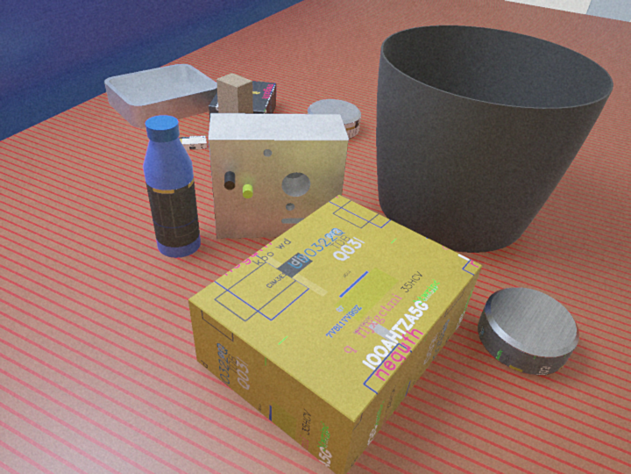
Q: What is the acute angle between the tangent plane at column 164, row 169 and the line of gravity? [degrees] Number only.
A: 20
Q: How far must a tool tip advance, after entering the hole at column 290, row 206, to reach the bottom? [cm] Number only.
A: 0.9
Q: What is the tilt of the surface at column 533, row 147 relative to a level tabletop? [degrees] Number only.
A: 85
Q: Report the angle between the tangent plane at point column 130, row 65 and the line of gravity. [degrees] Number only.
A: 0
